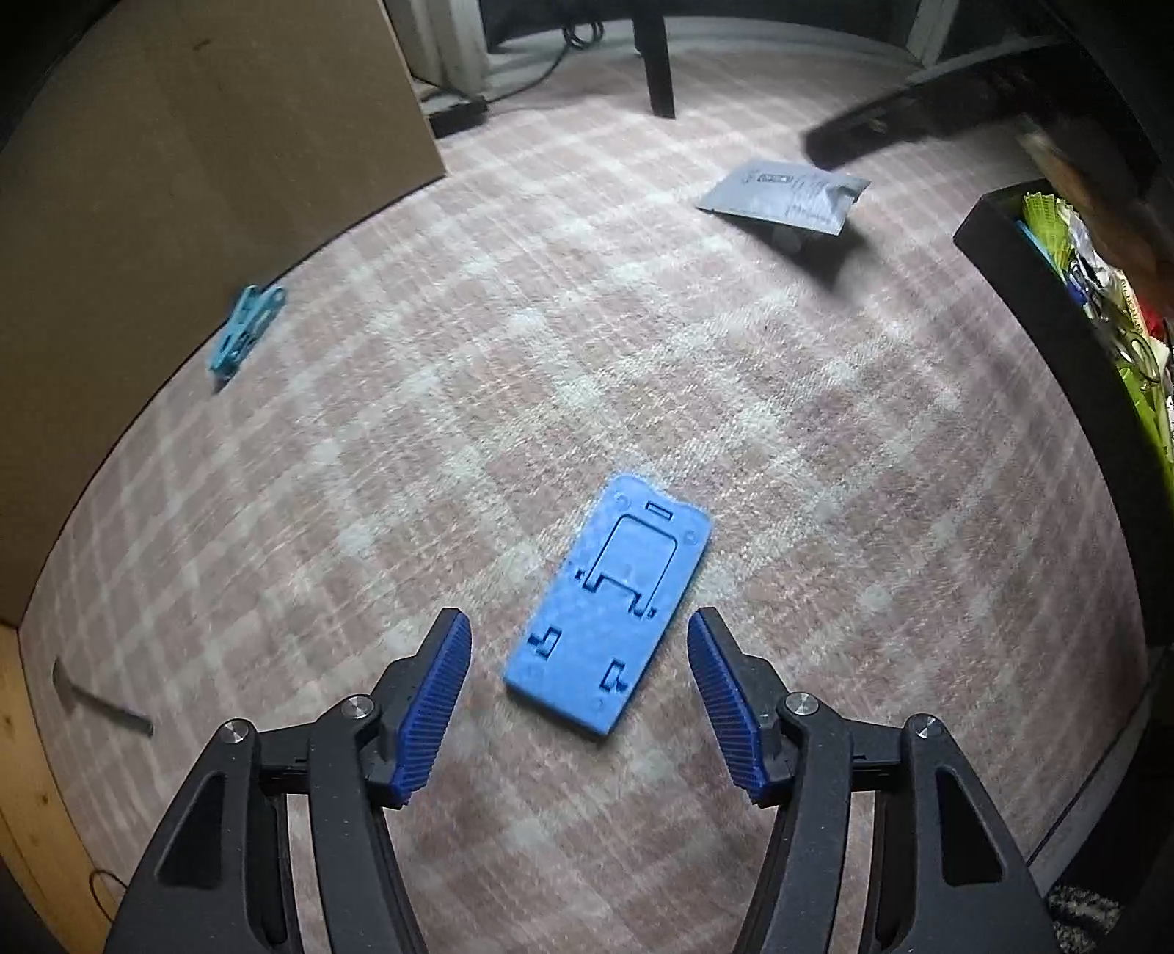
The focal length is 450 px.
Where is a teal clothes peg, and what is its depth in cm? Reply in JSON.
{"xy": [246, 327], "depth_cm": 17.1}
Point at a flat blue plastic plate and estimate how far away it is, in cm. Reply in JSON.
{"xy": [610, 606], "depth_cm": 13.3}
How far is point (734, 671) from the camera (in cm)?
8.9
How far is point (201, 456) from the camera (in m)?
0.16
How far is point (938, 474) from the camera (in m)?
0.14
